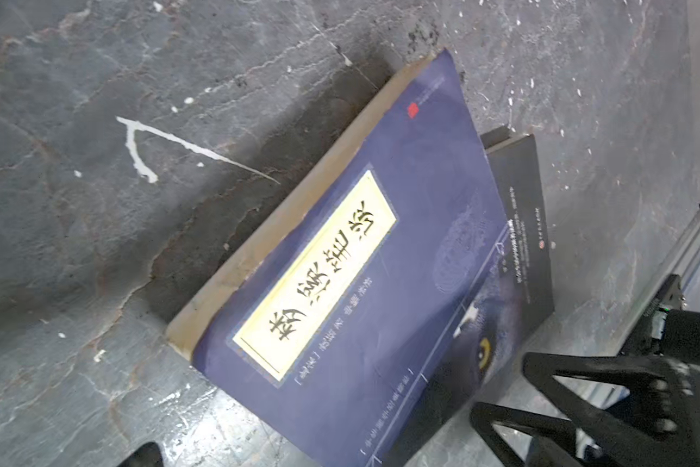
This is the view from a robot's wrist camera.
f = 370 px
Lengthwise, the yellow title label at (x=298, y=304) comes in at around 90 millimetres.
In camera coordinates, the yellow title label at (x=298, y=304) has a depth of 156 millimetres.
